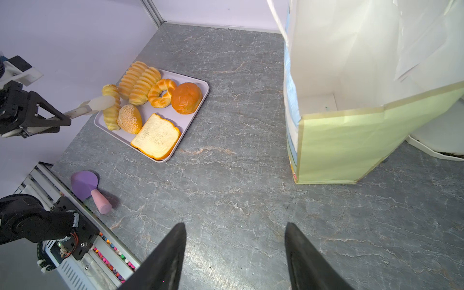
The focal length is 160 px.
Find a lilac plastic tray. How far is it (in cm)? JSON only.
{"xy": [181, 120], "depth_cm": 49.2}
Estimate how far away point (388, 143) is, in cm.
14.7
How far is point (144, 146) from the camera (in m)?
0.463
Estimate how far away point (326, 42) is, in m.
0.287
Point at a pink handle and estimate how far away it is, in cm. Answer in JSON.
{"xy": [104, 206], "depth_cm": 40.6}
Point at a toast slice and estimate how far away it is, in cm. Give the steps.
Location: (155, 140)
Edges: (146, 154), (167, 120)
Size in the image = √((167 − 146)² + (154 − 120)²) = 40 px
Physical size ≈ 10.8 cm
Distance from the camera = focal length × physical size ÷ size in the image = 160 × 10.8 ÷ 40 = 43.2 cm
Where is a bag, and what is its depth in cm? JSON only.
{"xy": [339, 97], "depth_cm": 38.0}
